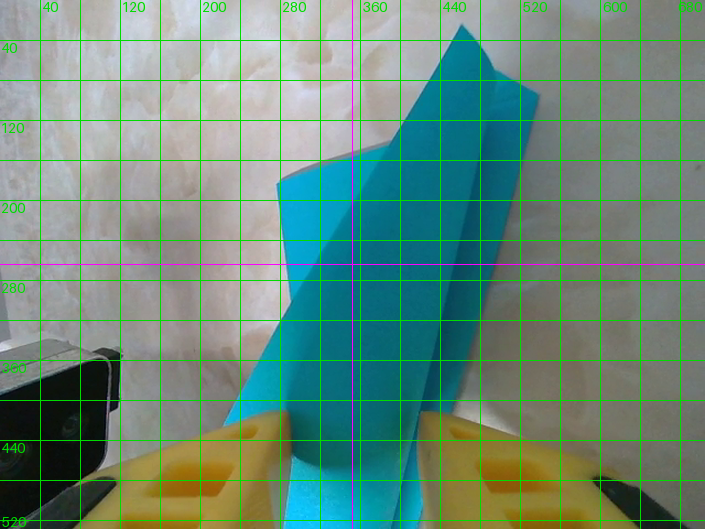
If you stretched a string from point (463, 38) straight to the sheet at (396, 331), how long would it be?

2.2 in or so.

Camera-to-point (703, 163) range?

About 2.7 in.

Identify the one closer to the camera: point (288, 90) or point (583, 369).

Point (583, 369), by the look of it.

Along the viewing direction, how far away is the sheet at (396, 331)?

Roughly 3.4 in.

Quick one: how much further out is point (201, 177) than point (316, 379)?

It's 3.3 in deeper.

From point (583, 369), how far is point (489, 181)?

Best guess: 1.6 in.

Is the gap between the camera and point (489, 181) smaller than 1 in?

No

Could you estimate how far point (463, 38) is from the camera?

Around 3.1 in.

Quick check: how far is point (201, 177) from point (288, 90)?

roughly 2.4 in

